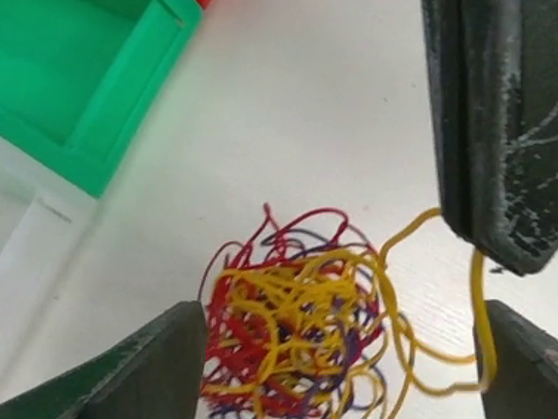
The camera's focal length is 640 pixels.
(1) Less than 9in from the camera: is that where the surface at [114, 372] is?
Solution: yes
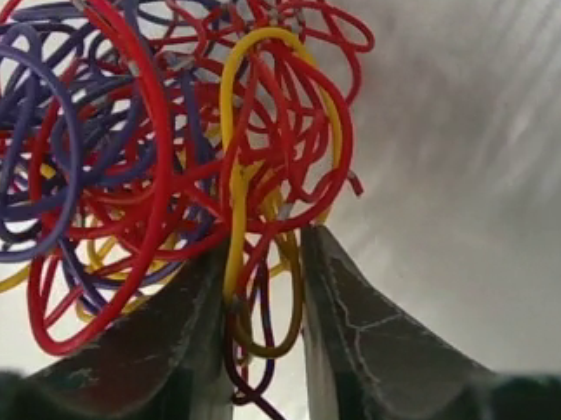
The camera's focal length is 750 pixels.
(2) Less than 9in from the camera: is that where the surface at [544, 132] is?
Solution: yes
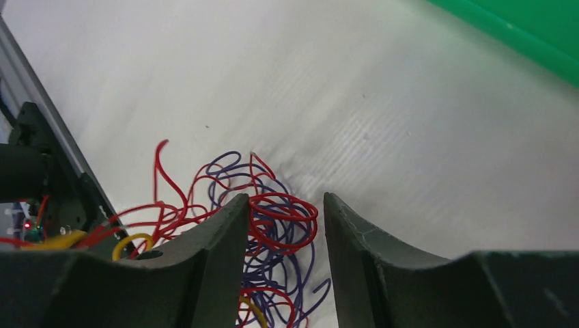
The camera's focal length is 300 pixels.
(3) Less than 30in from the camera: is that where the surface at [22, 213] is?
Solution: yes
